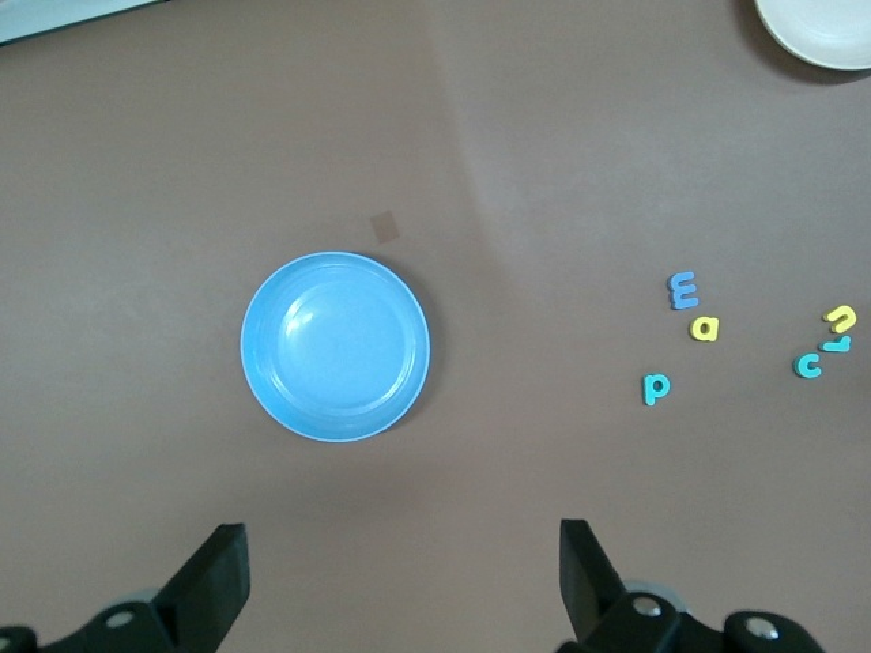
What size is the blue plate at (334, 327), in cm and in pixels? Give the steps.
Physical span ≈ 19.8 cm
Edges: (335, 252), (335, 441)
Apparent span = 441 - 252 = 189 px
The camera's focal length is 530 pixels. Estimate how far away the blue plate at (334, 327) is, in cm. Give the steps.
Depth = focal length · physical span / apparent span = 530 · 19.8 / 189 = 55.5 cm
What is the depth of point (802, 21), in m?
0.510
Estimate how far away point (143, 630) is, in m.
0.099
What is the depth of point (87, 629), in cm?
10.1
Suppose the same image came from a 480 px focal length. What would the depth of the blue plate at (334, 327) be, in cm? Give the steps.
Depth = focal length · physical span / apparent span = 480 · 19.8 / 189 = 50.3 cm
